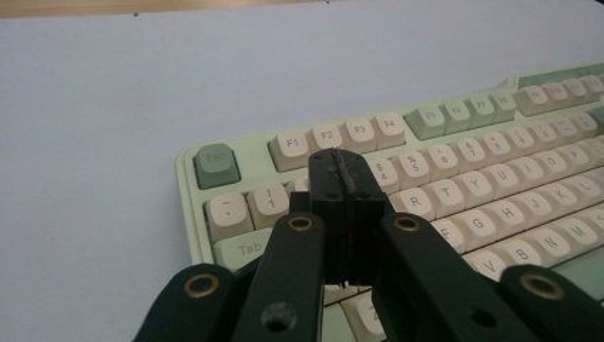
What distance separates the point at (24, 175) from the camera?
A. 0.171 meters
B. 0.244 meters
A. 0.171 meters

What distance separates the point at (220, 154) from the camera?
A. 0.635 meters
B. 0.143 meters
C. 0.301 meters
B. 0.143 meters

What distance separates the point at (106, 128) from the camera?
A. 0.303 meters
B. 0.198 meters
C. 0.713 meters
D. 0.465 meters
B. 0.198 meters

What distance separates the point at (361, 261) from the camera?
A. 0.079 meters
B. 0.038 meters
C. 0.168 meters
A. 0.079 meters

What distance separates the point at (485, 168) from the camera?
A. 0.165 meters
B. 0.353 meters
A. 0.165 meters

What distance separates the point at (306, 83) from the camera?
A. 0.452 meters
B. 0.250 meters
B. 0.250 meters

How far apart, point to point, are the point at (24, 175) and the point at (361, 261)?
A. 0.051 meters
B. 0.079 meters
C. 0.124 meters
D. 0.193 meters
D. 0.193 meters

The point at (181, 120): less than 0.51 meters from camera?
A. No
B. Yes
B. Yes

